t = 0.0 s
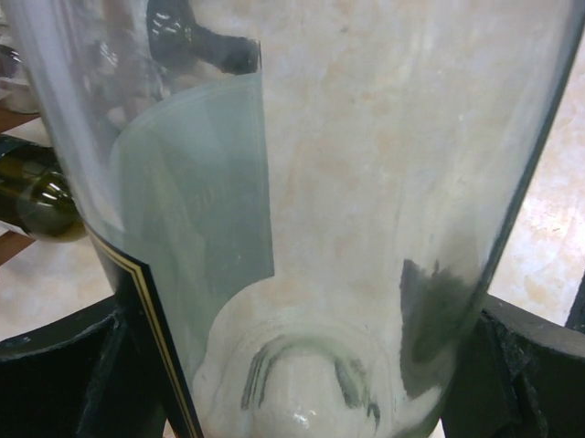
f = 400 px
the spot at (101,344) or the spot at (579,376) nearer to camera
The spot at (579,376).
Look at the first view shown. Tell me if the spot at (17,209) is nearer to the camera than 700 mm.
Yes.
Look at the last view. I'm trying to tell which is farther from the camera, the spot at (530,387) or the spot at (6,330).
The spot at (6,330).
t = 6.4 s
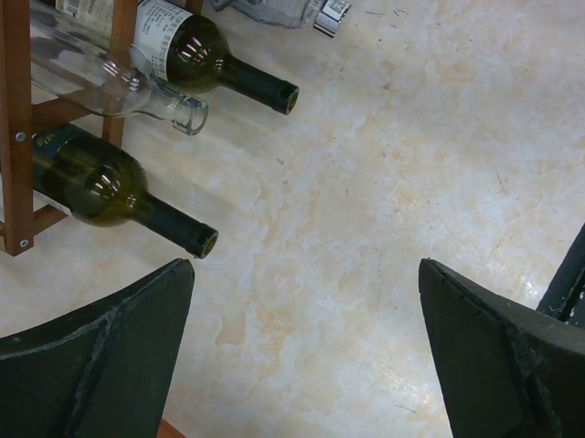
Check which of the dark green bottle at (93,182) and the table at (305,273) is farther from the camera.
The table.
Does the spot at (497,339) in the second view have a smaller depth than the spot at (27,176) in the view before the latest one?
Yes.
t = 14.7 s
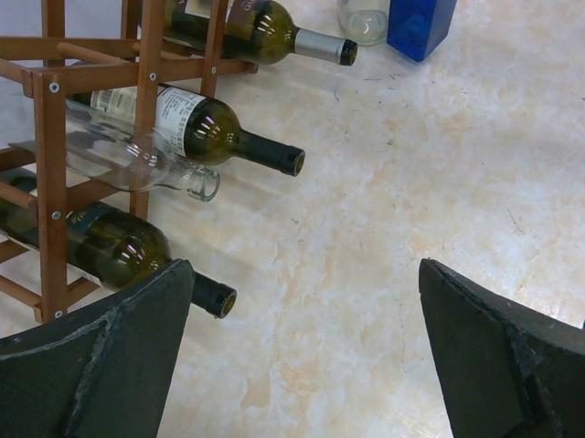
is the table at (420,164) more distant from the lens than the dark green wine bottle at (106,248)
Yes.
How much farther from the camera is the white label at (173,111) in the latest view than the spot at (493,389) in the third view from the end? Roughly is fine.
318 mm.
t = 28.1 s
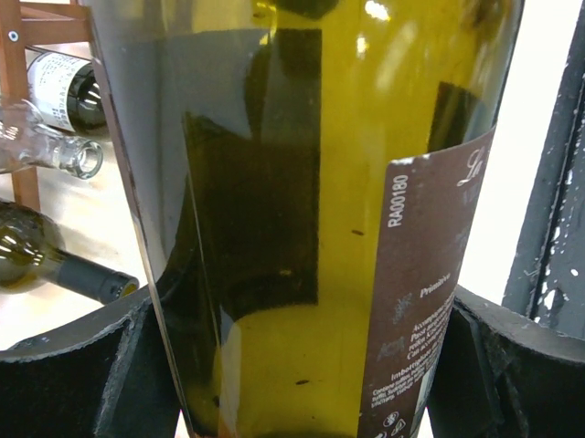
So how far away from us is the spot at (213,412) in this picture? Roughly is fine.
83 mm.
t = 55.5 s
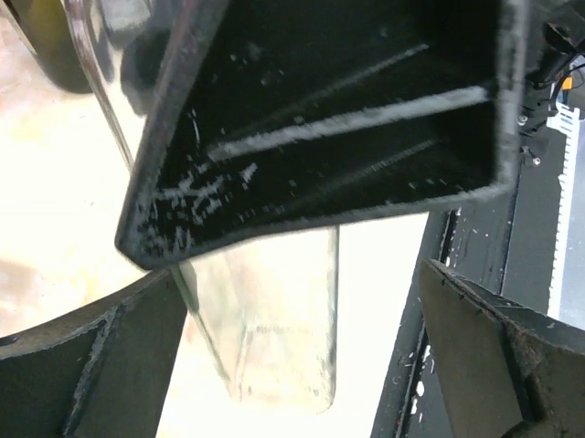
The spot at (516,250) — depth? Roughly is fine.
410 mm.
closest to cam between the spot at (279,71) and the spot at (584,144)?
The spot at (279,71).
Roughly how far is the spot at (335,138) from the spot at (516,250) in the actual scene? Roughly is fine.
412 mm.
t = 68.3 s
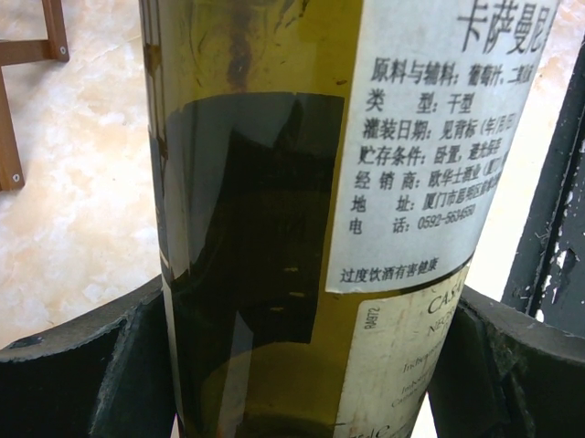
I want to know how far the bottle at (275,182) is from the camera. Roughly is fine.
63 mm.
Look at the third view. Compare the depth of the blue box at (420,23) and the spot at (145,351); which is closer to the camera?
The spot at (145,351).
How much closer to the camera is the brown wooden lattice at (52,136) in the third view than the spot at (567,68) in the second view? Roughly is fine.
159 mm.
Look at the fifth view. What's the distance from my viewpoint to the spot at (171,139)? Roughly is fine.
66 mm.
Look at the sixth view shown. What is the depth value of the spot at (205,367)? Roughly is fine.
84 mm.
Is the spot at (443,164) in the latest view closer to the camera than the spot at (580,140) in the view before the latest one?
Yes.
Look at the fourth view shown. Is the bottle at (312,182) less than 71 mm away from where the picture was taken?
Yes.
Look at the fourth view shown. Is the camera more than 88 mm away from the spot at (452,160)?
No.
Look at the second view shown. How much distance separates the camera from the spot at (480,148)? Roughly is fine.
439 mm.
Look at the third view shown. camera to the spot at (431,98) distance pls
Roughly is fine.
505 mm.
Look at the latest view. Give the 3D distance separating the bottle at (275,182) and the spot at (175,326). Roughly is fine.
46 mm.
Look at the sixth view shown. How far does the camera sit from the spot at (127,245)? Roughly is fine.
359 mm.
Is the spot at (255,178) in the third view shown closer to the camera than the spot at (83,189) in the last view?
No.
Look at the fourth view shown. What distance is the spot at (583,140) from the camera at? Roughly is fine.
398 mm.
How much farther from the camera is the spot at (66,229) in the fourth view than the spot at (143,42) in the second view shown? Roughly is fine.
66 mm.
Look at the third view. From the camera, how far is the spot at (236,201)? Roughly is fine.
486 mm.
